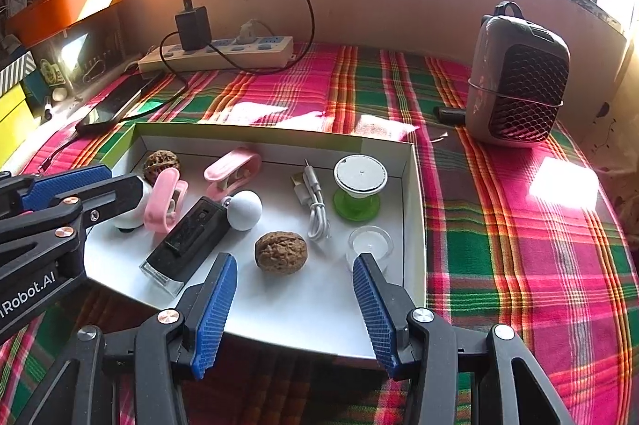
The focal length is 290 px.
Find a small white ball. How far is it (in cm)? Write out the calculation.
Position in the image: (243, 206)
Opposite edges: (241, 191), (248, 230)
Size in pixels = √((248 − 241)² + (230 − 191)²) = 40 px
True size ≈ 2.6 cm
Distance = focal length × true size ÷ size in pixels = 290 × 2.6 ÷ 40 = 18.9 cm
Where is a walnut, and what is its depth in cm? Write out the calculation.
Position in the image: (279, 251)
Opposite edges: (254, 251), (307, 254)
Size in pixels = √((307 − 254)² + (254 − 251)²) = 53 px
True size ≈ 2.9 cm
Distance = focal length × true size ÷ size in pixels = 290 × 2.9 ÷ 53 = 15.9 cm
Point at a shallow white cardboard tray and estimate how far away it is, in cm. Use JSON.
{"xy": [308, 310], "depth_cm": 15.2}
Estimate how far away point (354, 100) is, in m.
0.309
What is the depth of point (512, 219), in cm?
18.3
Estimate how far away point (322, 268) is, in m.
0.170
